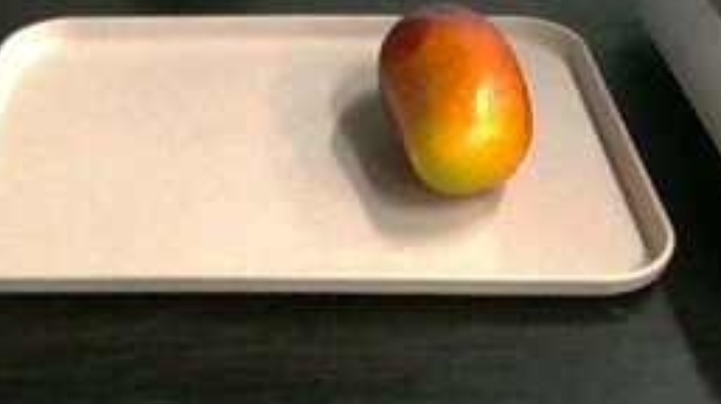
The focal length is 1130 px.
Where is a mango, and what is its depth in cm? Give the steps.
Pixel: (453, 96)
Endpoints: (393, 127), (524, 71)
Span in the image = sqrt((524 - 393)^2 + (127 - 71)^2) = 142 px
Actual span: about 6.0 cm
Depth = focal length * actual span / span in the image = 1130 * 6.0 / 142 = 47.7 cm
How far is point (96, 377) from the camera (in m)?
0.400
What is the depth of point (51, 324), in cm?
42.3
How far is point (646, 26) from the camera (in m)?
0.579
